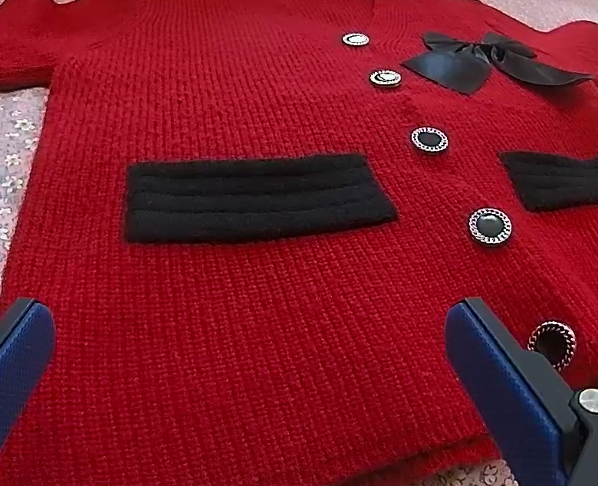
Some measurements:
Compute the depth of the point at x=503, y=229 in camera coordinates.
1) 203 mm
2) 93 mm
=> 1
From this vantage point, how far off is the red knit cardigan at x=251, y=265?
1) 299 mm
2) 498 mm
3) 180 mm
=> 3
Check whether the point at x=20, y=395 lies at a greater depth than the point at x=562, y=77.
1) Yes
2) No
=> 2
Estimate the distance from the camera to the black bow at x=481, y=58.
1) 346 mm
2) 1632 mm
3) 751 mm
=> 1
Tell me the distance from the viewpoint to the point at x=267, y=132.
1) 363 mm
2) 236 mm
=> 2
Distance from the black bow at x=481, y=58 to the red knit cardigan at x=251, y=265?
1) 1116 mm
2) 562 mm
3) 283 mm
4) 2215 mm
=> 3
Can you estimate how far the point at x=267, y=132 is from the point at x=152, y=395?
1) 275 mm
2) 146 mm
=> 2
